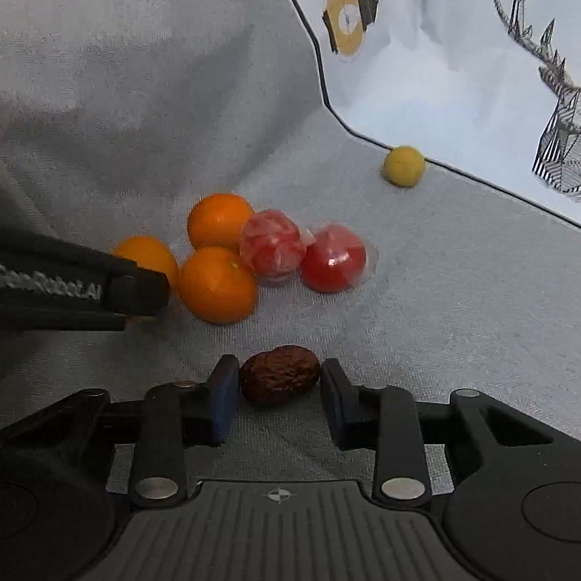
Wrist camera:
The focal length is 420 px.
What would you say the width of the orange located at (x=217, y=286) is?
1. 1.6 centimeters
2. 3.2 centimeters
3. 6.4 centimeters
2
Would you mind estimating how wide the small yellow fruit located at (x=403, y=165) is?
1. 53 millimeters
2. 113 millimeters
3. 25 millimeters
3
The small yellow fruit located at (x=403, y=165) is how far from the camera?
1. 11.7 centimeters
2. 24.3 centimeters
2
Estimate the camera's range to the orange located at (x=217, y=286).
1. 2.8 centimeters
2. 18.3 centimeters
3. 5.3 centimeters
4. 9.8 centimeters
2
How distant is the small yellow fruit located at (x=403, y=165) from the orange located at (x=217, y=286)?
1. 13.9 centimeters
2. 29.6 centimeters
1
